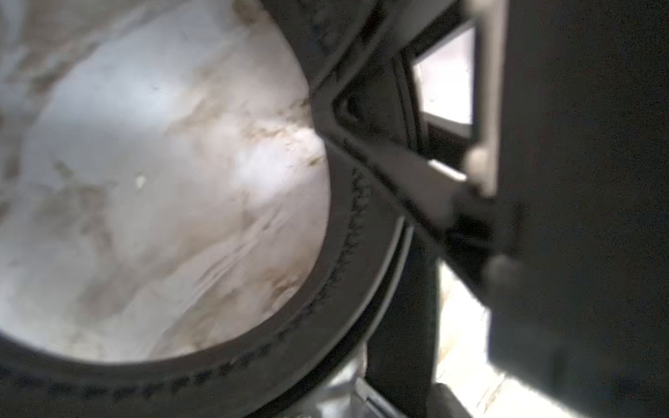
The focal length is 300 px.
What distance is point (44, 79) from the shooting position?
7.8cm

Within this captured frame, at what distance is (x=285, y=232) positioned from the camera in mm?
108

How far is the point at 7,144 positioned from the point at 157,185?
0.035 m

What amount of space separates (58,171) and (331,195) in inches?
3.24

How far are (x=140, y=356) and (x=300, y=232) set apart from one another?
6.3cm

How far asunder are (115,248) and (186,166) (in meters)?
0.030

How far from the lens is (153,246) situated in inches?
3.52

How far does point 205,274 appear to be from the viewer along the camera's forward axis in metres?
0.096

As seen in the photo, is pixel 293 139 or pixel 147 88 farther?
pixel 293 139

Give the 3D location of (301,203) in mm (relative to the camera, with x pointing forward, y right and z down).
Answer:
(110, -12, -1)

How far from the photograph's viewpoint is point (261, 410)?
7.8 centimetres

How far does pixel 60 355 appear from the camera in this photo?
0.260 ft

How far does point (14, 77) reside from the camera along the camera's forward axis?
0.075 m

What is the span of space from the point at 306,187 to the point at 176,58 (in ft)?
0.178

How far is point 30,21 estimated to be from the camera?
0.076 metres

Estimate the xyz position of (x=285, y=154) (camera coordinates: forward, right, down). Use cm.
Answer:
(10.7, -1.8, -1.7)

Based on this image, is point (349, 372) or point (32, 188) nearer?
point (32, 188)

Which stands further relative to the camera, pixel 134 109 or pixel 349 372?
pixel 349 372

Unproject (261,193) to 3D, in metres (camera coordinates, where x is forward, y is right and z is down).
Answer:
(0.104, -0.026, -0.004)

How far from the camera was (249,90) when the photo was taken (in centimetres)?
10.1

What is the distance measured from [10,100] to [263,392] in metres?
0.097
